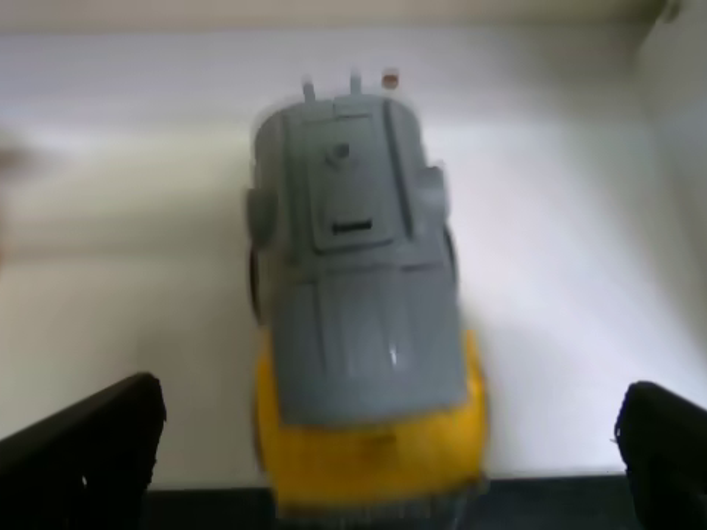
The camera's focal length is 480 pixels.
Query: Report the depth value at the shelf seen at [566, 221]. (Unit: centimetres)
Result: About 17.8 cm
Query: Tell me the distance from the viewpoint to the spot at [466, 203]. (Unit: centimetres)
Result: About 18.2 cm
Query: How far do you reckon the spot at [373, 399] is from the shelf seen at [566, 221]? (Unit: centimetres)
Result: About 12.4 cm
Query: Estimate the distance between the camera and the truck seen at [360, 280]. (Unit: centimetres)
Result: About 9.7 cm
